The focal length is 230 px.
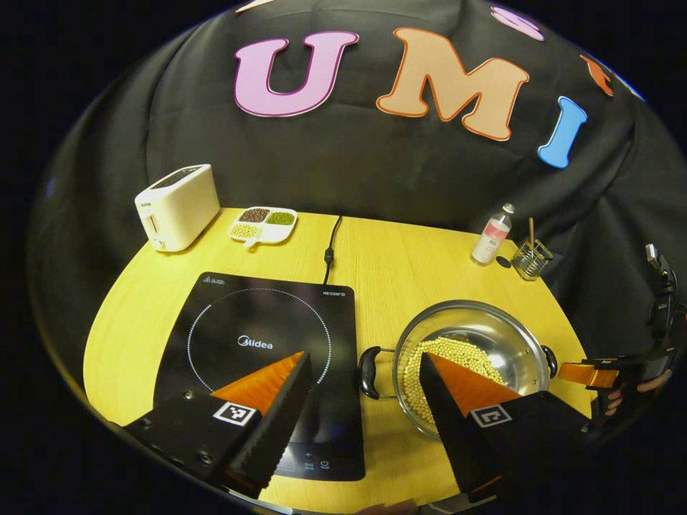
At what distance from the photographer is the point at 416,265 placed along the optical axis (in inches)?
19.05

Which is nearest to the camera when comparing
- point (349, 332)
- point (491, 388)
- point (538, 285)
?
point (491, 388)

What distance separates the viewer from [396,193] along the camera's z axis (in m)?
0.561

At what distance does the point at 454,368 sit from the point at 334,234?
46.9 cm

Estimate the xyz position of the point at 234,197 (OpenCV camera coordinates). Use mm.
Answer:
(-314, -192, 582)

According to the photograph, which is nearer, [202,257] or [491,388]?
[491,388]

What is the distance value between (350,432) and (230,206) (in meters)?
0.664

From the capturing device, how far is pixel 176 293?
34.5 cm

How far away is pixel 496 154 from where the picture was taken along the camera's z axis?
16.96 inches

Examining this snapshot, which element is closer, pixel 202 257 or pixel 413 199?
pixel 202 257

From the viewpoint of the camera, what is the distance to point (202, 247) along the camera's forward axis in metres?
0.460

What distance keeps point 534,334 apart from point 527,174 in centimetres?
48.4

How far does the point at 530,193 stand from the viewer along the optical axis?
1.579 feet

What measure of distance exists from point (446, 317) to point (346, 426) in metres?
0.214

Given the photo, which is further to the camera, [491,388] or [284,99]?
[284,99]

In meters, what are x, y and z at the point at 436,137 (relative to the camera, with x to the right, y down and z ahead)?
(0.210, -0.324, 0.437)

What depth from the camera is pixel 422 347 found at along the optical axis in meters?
0.279

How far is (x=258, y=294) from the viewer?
322 millimetres

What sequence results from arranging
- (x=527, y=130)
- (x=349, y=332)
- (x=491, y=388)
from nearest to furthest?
(x=491, y=388), (x=349, y=332), (x=527, y=130)

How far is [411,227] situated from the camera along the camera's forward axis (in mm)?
615

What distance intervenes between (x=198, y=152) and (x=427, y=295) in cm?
69.0

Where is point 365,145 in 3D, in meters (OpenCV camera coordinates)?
(0.044, -0.297, 0.474)

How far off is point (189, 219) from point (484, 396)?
57.7 centimetres
